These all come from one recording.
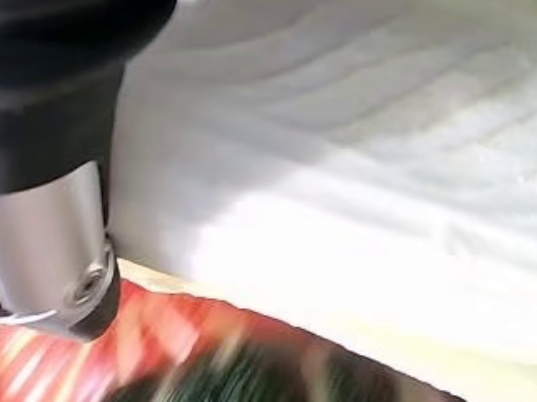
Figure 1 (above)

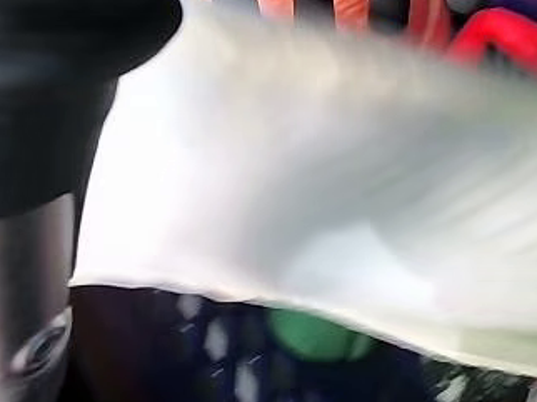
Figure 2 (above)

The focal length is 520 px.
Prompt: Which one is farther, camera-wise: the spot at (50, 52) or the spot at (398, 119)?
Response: The spot at (398, 119).

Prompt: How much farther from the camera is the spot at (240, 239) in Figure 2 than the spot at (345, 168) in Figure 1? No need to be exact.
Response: 2 centimetres.

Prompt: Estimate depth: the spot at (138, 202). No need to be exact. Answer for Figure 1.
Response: Approx. 12 centimetres.

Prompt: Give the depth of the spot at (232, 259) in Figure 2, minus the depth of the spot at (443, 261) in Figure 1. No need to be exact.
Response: 2 centimetres.

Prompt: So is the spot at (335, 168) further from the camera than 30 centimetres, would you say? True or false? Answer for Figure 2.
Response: False.

